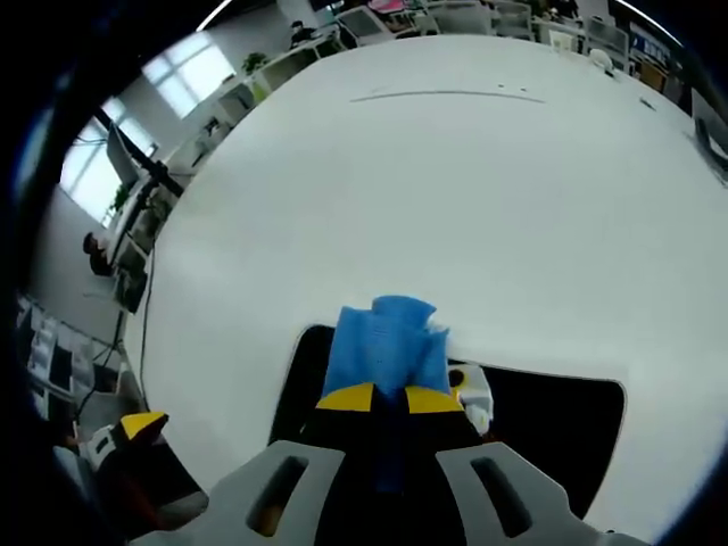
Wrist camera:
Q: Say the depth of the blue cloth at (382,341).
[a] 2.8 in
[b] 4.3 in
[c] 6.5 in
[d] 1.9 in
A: b
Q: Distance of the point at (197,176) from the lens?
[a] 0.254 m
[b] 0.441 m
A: b
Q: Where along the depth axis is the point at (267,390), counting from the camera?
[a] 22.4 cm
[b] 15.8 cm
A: b
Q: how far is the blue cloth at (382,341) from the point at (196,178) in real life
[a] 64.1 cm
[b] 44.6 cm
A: a
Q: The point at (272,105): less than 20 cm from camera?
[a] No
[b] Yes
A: a
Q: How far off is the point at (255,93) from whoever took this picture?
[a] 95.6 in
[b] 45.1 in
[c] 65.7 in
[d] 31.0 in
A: a
